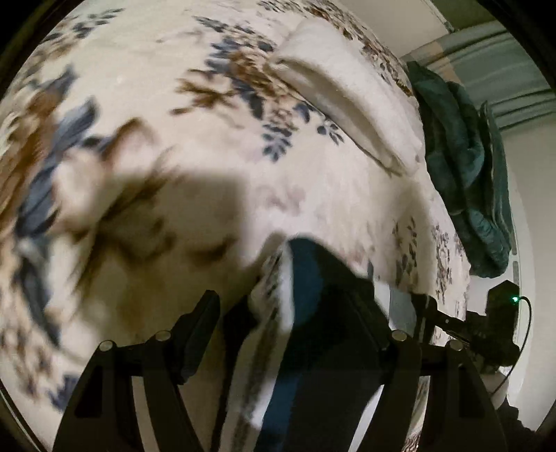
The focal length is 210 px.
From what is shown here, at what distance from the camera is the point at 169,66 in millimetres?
124

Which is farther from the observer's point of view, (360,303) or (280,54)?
(280,54)

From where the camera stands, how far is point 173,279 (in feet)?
0.369

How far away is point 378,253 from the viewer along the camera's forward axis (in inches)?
9.09

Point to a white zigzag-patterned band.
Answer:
(271, 316)

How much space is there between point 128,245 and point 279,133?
150 mm

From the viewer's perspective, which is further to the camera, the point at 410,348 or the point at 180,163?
the point at 180,163

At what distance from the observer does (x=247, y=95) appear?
6.41 inches

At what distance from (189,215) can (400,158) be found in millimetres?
262

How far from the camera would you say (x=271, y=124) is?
0.171 m

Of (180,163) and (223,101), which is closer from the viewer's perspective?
(180,163)

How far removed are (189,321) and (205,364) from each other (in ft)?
0.184

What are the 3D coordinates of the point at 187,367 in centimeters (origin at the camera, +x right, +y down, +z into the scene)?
(-3.5, 5.1, 6.4)

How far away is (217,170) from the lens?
138 millimetres

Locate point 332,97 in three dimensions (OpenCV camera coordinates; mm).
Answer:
(60, -151, 195)

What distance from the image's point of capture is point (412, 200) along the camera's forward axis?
33.5 centimetres

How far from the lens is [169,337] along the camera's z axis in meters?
0.070

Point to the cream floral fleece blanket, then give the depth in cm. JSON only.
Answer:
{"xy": [173, 121], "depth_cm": 12.4}

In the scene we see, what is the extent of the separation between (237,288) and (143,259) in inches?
2.47
